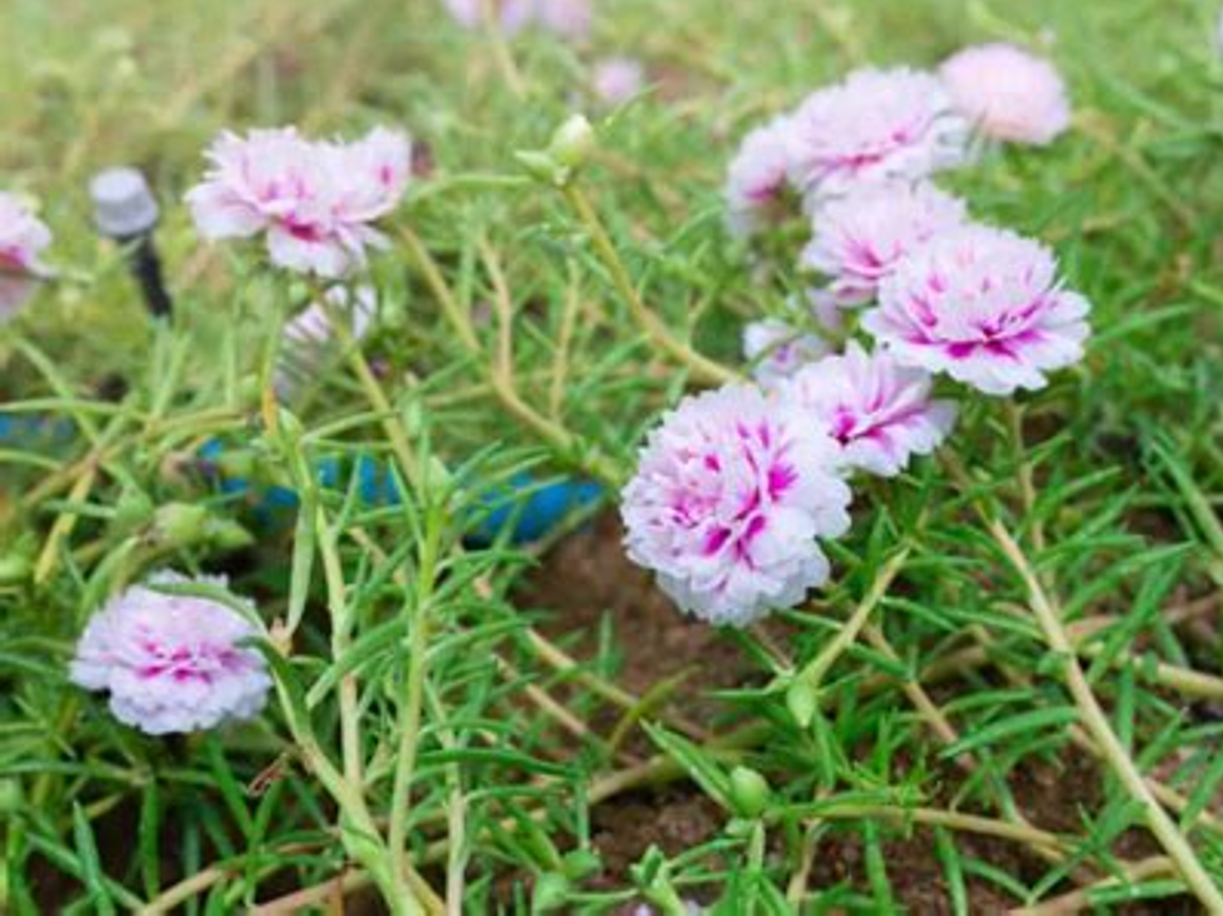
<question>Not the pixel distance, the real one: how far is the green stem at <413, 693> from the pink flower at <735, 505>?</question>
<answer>7.2 centimetres</answer>
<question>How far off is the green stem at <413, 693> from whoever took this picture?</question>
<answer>48.2 centimetres</answer>
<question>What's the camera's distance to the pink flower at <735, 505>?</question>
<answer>46.9 centimetres</answer>
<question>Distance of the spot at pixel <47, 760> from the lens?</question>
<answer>54.0 centimetres</answer>
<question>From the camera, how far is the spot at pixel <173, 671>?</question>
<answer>51.9 centimetres</answer>
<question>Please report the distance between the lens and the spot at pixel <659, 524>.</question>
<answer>47.8 centimetres</answer>
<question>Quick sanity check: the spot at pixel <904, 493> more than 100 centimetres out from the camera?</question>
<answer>No</answer>
